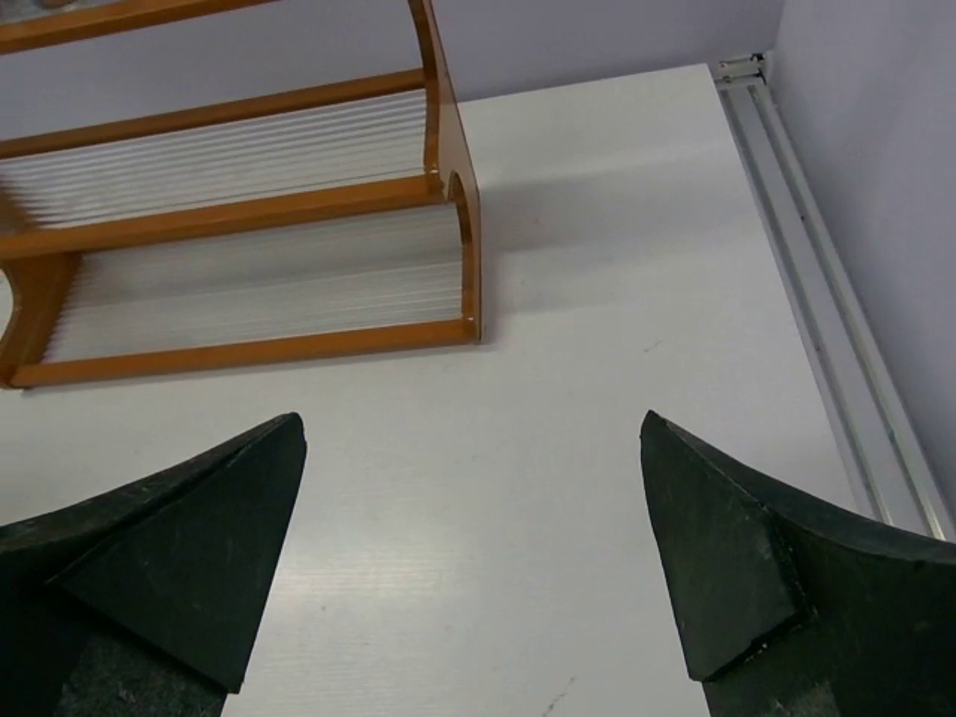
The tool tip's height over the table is 32.1 centimeters.
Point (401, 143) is 9.0 centimeters above the table.
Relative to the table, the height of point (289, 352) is 1.8 centimeters.
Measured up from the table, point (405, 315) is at 0.0 centimeters.
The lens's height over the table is 45.8 centimeters.
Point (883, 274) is 0.0 centimeters above the table.
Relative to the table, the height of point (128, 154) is 12.9 centimeters.
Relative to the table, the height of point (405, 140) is 9.3 centimeters.
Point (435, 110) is 17.3 centimeters above the table.
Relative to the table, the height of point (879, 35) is 12.3 centimeters.
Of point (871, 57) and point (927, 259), point (927, 259) is lower.
